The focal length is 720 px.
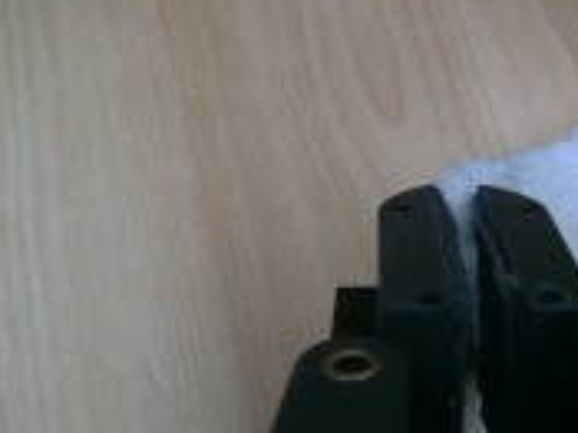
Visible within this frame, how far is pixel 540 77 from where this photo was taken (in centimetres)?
16.1

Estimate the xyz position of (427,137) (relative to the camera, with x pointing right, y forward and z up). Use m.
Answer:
(0.030, 0.153, 0.017)

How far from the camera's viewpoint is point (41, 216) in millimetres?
142

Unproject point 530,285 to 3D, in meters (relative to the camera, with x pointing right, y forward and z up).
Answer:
(0.027, 0.078, -0.008)

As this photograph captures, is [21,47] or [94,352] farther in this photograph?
[21,47]

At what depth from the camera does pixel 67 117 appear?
151mm

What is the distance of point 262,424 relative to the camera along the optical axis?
5.01 inches

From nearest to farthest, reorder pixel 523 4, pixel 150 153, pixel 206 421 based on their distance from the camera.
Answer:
pixel 206 421 < pixel 150 153 < pixel 523 4

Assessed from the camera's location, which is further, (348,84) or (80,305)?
(348,84)

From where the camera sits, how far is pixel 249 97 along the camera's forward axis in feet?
0.51

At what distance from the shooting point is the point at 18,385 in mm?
129

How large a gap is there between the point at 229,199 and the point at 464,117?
0.06 meters

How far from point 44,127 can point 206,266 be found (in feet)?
0.14

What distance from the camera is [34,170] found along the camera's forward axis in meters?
0.15

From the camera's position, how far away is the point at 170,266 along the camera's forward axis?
139 mm

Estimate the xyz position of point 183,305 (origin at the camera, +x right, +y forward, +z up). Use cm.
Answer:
(-1.8, 13.6, -1.6)

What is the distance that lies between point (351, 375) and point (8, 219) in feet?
0.30

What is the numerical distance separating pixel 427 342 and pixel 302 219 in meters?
0.07

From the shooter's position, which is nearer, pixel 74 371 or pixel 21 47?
pixel 74 371

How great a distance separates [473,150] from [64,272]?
85 mm

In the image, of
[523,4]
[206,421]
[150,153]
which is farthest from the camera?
[523,4]

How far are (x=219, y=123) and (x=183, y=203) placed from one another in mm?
19

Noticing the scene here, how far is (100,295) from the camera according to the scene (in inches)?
5.36
